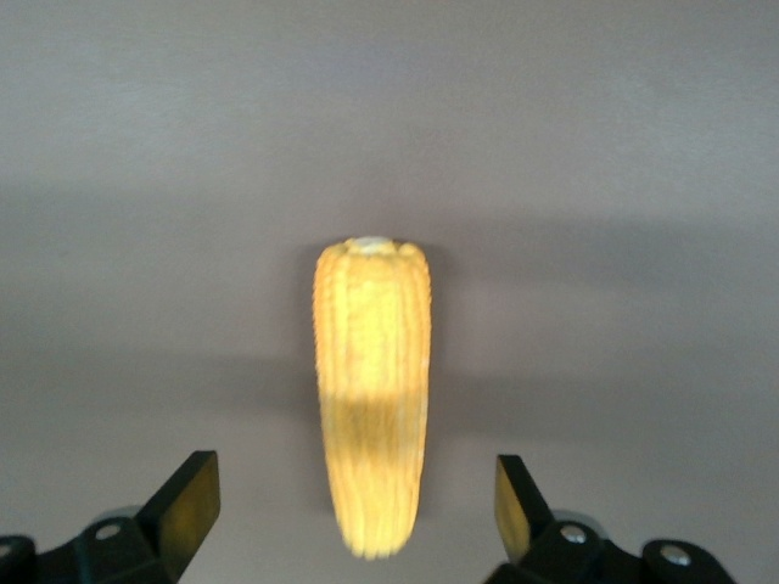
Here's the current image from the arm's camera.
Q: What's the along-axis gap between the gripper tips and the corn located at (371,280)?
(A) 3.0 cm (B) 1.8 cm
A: A
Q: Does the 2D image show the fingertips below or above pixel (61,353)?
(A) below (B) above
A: A
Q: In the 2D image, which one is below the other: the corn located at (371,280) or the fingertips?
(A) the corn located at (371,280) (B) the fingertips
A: B
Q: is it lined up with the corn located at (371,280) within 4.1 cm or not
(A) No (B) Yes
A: A
